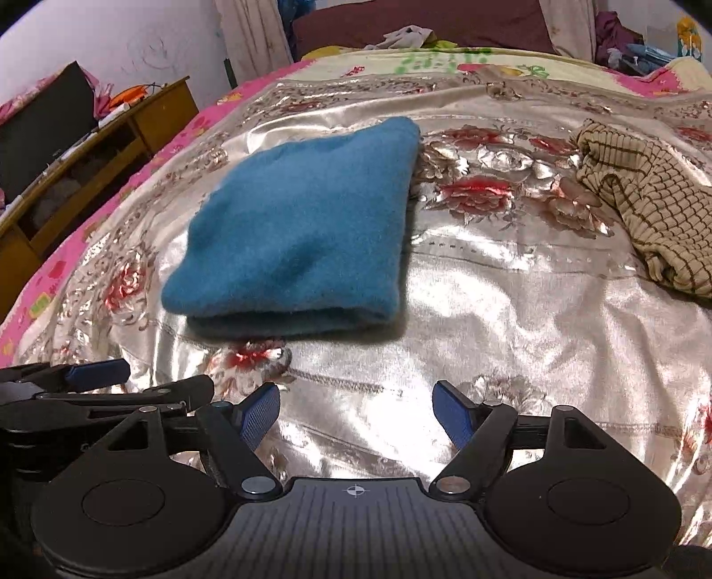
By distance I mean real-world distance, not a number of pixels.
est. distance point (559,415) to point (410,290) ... 8.3 in
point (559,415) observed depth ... 3.1 in
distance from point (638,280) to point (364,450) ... 11.4 in
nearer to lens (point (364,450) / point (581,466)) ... point (581,466)
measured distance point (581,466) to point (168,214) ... 21.6 in
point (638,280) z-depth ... 9.1 in
